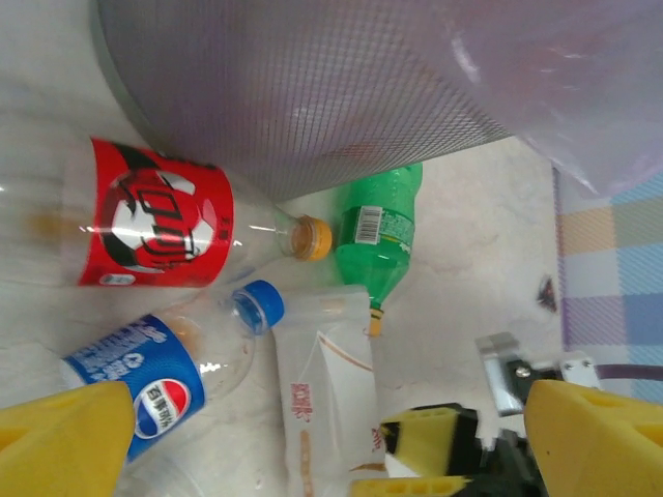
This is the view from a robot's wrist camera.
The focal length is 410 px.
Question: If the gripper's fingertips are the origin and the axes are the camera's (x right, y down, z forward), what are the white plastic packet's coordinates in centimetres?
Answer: (0.0, 4.8, 15.9)

